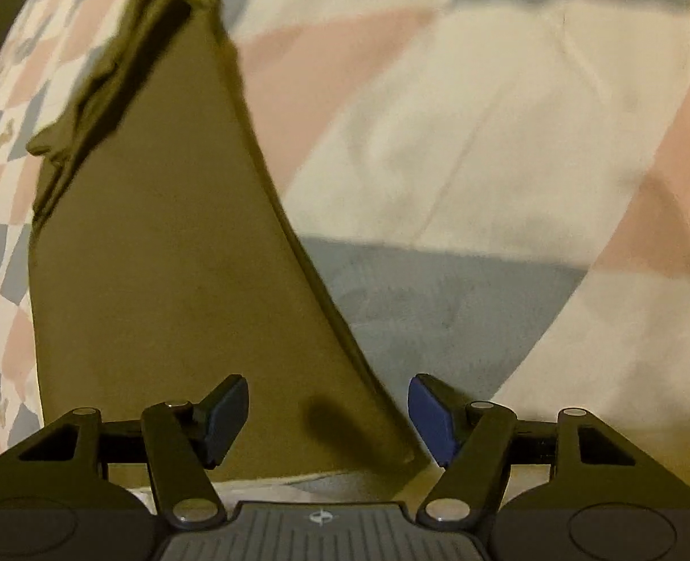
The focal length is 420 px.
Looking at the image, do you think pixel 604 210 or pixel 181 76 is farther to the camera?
pixel 181 76

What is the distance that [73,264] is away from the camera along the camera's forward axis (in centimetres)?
32.7

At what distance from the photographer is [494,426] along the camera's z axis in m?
0.086

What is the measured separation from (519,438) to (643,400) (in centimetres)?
8.1

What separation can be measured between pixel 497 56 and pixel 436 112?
38 millimetres

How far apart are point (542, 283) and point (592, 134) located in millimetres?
60

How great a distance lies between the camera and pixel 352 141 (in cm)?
18.2

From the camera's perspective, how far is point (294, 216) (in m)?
0.189

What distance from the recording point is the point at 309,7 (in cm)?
20.4

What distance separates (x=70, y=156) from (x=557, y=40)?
0.414 m

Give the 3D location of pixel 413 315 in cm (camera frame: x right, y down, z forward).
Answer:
(2.7, 1.4, 16.7)

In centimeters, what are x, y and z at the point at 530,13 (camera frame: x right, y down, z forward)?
(8.2, -11.6, 14.7)

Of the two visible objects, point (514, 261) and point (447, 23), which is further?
point (447, 23)

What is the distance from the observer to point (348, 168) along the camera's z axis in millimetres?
180

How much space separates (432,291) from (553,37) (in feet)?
0.395

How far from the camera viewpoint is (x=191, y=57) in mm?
243

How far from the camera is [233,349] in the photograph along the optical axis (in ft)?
0.689

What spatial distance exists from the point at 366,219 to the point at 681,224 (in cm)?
12.5

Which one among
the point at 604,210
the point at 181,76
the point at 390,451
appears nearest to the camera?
the point at 604,210

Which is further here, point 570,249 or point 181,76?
point 181,76

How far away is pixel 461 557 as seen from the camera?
47 millimetres

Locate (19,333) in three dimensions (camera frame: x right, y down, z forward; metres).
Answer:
(-0.435, 0.070, 0.449)

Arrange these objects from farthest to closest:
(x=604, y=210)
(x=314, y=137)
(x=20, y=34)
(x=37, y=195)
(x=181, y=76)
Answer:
(x=20, y=34) > (x=37, y=195) > (x=181, y=76) > (x=314, y=137) > (x=604, y=210)
